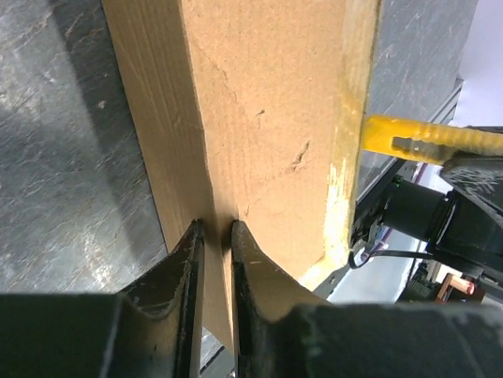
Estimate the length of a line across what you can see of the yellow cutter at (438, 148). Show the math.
Actual span ≈ 1.7 cm
Edges: (436, 163), (442, 125)
Span in pixels = √((442 − 436)² + (163 − 125)²) = 38 px
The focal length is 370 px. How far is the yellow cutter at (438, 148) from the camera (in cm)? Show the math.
Depth = focal length × actual span ÷ span in pixels = 370 × 1.7 ÷ 38 = 16.6 cm
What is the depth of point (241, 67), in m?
0.121
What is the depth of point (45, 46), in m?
0.115
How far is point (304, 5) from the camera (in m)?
0.128
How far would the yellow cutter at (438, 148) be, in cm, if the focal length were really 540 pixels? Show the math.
Depth = focal length × actual span ÷ span in pixels = 540 × 1.7 ÷ 38 = 24.2 cm
